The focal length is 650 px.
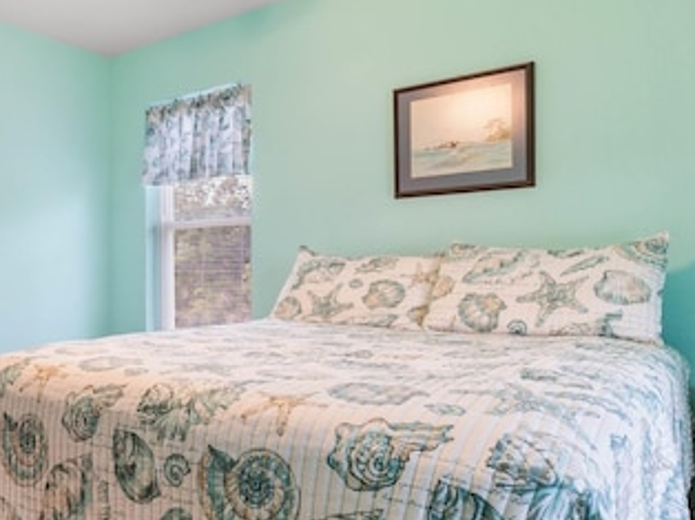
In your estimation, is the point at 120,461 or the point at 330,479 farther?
the point at 120,461

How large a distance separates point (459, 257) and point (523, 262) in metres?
0.28

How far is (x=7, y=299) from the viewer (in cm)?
350

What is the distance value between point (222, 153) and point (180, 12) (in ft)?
2.68

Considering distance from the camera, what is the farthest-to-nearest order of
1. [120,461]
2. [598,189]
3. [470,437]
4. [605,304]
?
[598,189] > [605,304] > [120,461] > [470,437]

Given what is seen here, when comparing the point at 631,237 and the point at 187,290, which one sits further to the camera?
the point at 187,290

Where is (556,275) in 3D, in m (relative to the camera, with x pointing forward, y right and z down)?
(2.48, 0.71, 0.06)

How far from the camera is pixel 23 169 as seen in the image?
3595mm

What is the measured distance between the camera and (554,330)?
2336mm

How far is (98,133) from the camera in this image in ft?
13.5

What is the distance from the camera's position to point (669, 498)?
1.73 metres

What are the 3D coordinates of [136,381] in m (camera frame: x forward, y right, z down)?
(1.35, -0.46, 0.27)

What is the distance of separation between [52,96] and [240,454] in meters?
3.41

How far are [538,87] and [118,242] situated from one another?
2694mm

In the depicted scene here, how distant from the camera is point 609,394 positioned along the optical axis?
1411mm

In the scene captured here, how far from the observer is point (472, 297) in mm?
2526

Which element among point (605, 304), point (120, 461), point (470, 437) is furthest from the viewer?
point (605, 304)

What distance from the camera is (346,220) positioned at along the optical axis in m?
3.36

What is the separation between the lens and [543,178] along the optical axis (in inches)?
115

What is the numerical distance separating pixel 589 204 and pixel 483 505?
2104mm

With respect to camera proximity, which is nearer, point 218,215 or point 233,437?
point 233,437

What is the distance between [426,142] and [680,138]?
38.4 inches

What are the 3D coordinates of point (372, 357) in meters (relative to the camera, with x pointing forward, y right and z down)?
(1.77, 0.06, 0.26)
